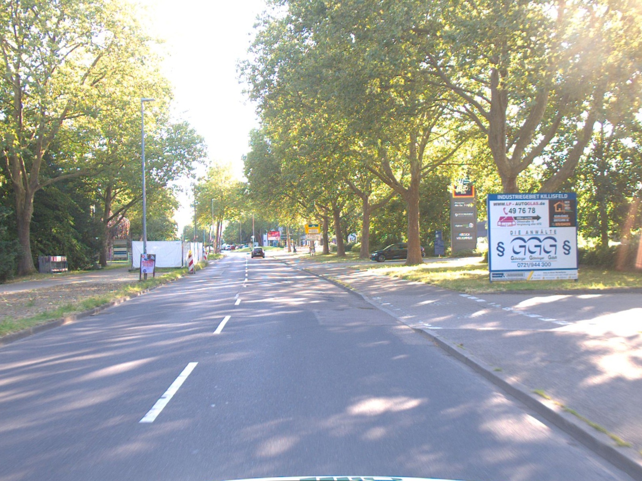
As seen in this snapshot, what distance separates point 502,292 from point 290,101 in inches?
934

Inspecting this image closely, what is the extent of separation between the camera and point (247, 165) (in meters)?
70.9

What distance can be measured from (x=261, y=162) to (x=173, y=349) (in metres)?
62.4

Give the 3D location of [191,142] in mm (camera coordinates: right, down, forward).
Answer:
(-11273, -8196, 56564)

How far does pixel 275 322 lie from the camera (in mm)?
13621

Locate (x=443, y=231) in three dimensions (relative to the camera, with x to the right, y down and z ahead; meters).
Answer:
(12.60, -0.87, 66.89)

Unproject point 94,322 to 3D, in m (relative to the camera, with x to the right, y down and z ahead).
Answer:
(-5.31, 1.82, 15.17)

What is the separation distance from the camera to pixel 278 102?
3761cm

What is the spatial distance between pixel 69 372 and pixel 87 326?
6.18 m

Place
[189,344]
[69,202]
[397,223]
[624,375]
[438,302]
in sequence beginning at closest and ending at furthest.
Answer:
[624,375]
[189,344]
[438,302]
[69,202]
[397,223]

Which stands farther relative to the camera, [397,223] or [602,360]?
[397,223]

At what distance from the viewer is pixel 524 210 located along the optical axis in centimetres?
2195

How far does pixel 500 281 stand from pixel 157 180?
39405 millimetres

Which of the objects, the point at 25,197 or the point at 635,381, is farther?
the point at 25,197

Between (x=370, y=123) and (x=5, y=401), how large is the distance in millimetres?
22659

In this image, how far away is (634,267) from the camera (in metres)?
28.6

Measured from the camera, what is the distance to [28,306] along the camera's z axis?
1766 cm

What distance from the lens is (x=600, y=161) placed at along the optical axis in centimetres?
3375

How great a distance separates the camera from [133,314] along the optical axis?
17243 millimetres

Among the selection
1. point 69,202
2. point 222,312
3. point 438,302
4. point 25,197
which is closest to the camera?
point 222,312

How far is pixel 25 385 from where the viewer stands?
7.64 metres

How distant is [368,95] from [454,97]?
267 inches

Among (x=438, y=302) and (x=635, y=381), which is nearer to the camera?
(x=635, y=381)
